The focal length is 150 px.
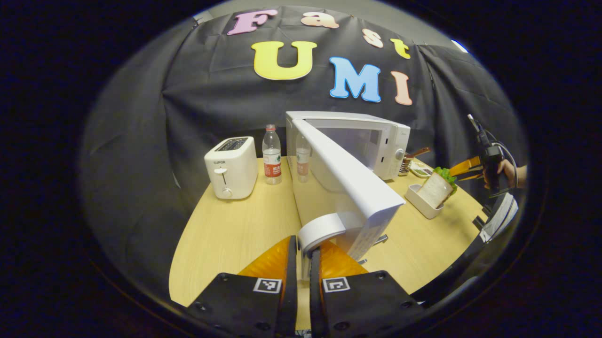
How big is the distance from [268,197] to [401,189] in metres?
0.529

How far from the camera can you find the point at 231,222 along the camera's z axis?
36.9 centimetres

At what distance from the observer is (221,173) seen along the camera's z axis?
1.294 ft

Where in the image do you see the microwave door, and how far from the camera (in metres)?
(350,187), 0.108 metres

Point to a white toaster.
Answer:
[231,166]

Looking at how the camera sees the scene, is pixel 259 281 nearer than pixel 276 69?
Yes

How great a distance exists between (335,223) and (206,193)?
534 mm

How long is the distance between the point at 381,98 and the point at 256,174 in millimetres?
902

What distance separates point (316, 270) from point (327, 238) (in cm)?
3.3

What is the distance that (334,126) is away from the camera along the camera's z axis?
41.9 cm

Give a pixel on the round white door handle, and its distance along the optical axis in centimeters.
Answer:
(321, 229), 11.5 centimeters

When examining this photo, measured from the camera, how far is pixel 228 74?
520mm

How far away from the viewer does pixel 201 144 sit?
65.1 cm

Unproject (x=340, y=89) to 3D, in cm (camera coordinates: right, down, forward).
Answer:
(21.6, -52.8, 70.3)

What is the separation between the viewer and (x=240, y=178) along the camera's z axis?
0.430 m

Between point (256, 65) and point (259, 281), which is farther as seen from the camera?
point (256, 65)

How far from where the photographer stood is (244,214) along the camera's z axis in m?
0.406

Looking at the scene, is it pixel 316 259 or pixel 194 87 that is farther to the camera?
pixel 194 87

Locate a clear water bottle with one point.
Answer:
[271, 155]

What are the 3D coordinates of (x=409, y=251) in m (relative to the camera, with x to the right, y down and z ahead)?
(0.281, 0.233, 0.262)

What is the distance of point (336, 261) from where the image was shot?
92mm
